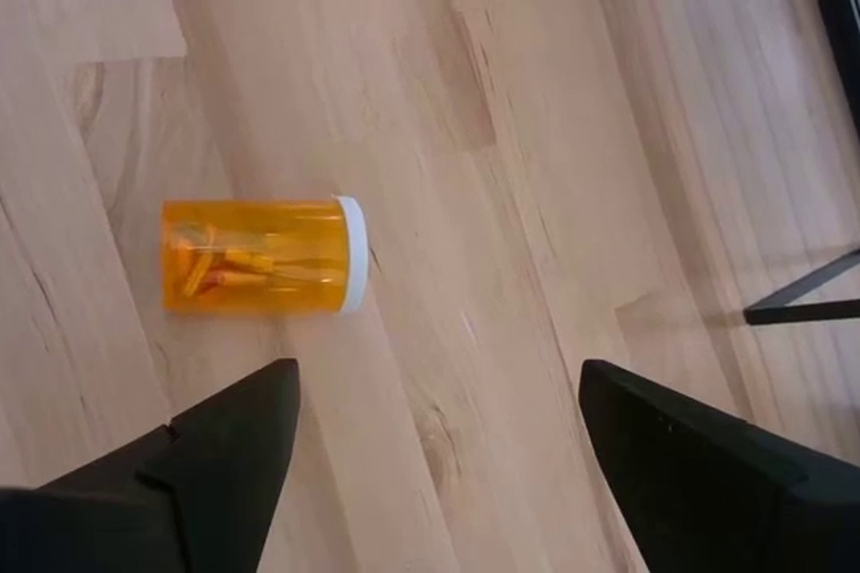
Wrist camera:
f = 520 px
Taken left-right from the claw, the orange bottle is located 5.8 centimetres to the left.
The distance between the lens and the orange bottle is 18.3 centimetres.
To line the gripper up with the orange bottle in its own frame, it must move 0.3 centimetres up.
